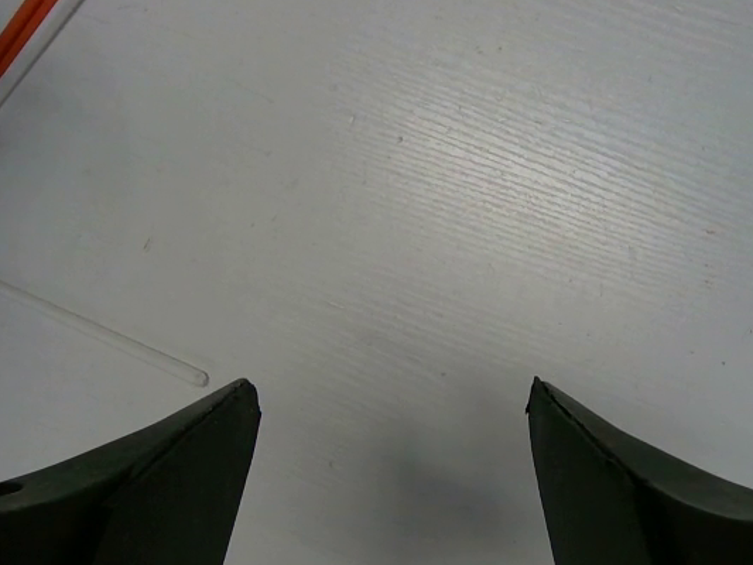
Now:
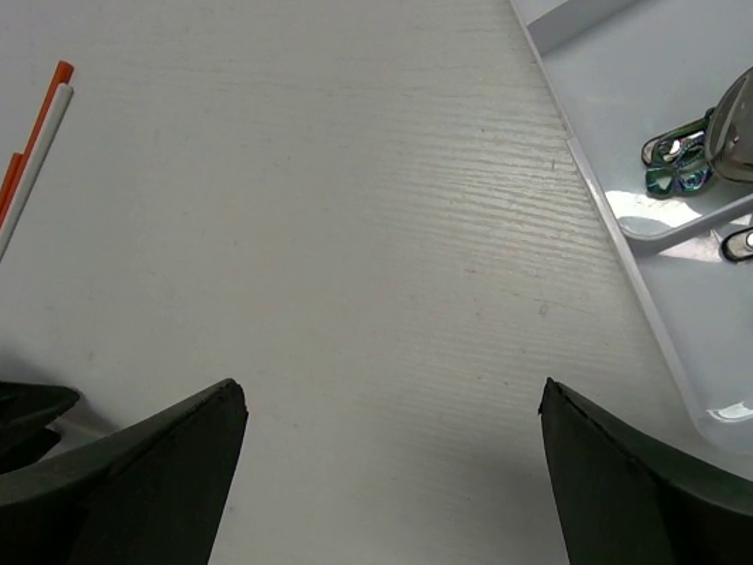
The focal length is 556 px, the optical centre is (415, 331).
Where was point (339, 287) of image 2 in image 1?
[540, 220]
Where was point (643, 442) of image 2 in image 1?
on the gripper
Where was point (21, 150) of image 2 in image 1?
out of view
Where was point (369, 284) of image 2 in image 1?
[580, 224]
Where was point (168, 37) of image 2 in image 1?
out of view
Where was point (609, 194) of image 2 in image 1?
out of view
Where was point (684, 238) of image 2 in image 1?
out of view
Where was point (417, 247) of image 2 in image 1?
[651, 193]
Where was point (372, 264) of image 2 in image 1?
[588, 201]
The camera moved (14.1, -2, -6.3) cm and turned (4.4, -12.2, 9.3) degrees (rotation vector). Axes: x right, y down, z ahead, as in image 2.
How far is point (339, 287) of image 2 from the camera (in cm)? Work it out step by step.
Same point in image 1: (540, 220)
Lens distortion: small
Without the rotation = (540, 220) rotated by (-4.4, 12.2, -9.3) degrees = (651, 228)
Parallax in x = 651 − 339 = 312 px
Pixels from centre = 651 − 415 = 236 px
Depth = (focal length × move right − pixels from centre × move ahead) ÷ parallax = (556 × 14.1 − 236 × (-6.3)) ÷ 312 = (7839.6 − (-1486.8)) ÷ 312 = 9326.4 ÷ 312 = 29.9 cm
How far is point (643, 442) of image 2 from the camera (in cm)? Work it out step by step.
Same point in image 1: it moves with the camera, so can't triangulate
Estimated depth ≈ 10.0 cm
